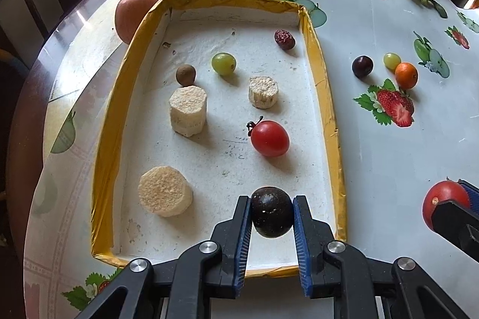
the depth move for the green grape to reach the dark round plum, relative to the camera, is closer
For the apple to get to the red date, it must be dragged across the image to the right.
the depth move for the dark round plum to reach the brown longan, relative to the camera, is farther
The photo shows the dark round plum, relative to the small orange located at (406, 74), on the left.
